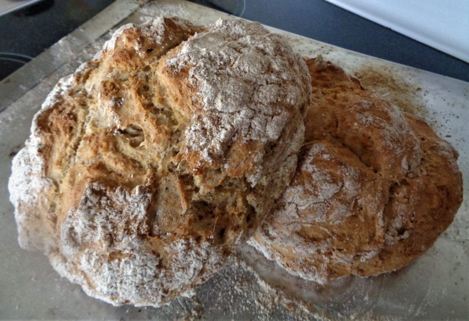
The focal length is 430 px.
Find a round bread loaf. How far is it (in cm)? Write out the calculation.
Position in the image: (161, 156)
Opposite edges: (51, 257), (283, 41)
Span in pixels = √((283 - 51)² + (257 - 41)²) = 317 px
True span ≈ 21.0 cm
Distance from the camera = focal length · true span / span in pixels = 430 · 21.0 / 317 = 28.5 cm
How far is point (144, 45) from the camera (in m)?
0.310
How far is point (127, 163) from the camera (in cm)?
28.1
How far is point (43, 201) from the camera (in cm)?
29.8
